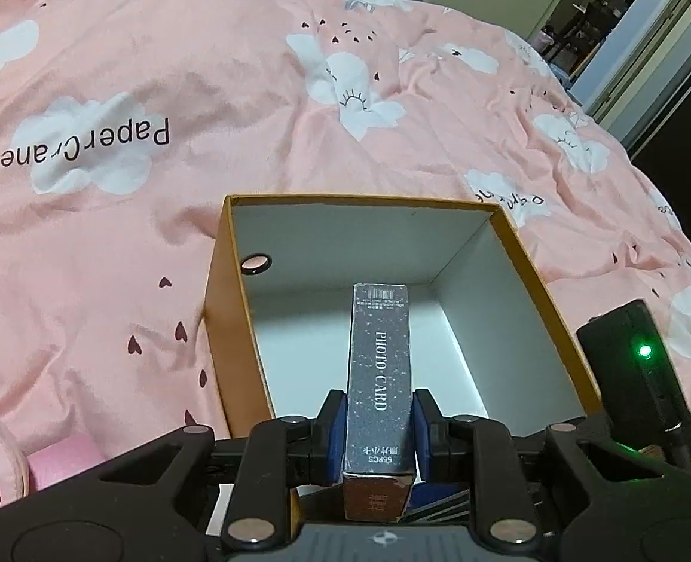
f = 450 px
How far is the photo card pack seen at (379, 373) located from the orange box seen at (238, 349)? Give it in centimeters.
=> 10.2
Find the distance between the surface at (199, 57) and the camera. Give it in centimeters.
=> 38.8
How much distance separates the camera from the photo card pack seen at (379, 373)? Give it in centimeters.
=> 14.5
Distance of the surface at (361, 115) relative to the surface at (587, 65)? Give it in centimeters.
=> 342.0
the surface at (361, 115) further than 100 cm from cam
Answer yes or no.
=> No.
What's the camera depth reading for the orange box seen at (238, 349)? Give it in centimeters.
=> 22.3
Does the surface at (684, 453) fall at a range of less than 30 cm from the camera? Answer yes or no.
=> Yes.
